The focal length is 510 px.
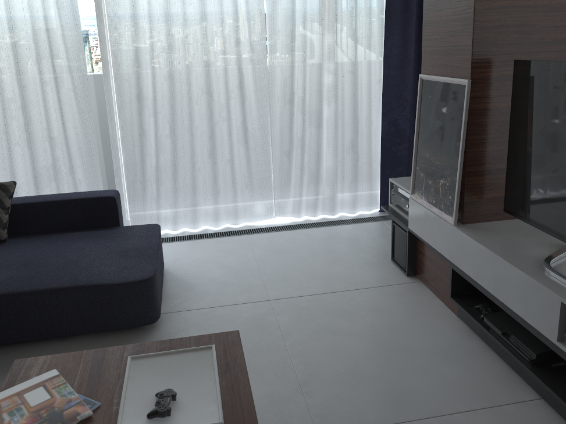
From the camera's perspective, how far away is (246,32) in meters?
3.66

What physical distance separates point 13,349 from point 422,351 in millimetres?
1951

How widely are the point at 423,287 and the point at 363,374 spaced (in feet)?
2.97

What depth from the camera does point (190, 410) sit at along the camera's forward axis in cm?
158

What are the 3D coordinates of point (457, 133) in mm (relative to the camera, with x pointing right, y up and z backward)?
(834, 374, -2440)

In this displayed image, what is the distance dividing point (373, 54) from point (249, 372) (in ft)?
8.68

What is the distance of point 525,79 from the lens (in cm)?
216

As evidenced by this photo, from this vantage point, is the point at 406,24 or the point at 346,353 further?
the point at 406,24

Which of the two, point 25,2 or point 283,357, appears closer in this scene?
point 283,357

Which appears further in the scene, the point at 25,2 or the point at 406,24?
the point at 406,24

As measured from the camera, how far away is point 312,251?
356cm

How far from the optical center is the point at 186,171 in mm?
3903

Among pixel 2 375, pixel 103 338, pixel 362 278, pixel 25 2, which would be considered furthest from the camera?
pixel 25 2

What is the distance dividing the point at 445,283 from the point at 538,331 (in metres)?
0.82

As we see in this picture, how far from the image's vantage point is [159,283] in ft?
9.33

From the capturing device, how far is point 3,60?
347cm

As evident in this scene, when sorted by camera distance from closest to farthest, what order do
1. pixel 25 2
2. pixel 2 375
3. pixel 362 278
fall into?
1. pixel 2 375
2. pixel 362 278
3. pixel 25 2

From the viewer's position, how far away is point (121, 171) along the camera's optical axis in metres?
3.92

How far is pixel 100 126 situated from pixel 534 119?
296cm

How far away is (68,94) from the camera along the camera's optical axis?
363 centimetres

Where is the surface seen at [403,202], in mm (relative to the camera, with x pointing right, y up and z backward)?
(754, 58, -3215)

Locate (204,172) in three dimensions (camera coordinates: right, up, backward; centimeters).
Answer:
(-61, 31, -395)

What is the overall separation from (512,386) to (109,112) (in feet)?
10.2
